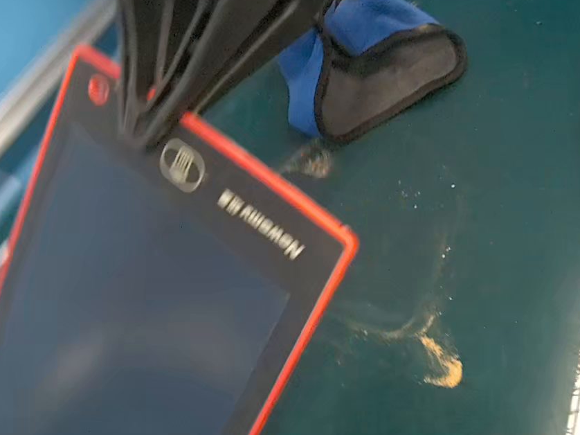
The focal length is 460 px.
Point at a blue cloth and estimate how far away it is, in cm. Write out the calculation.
Position in the image: (370, 61)
Edge pixels: (288, 120), (430, 16)
Size in the image = sqrt((430 - 288)**2 + (120 - 16)**2) = 176 px
Real size ~ 16.0 cm
Distance = focal length * real size / size in the image = 460 * 16.0 / 176 = 41.8 cm
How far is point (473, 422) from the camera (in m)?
0.265
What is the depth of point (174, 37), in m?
0.158
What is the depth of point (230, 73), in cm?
15.8
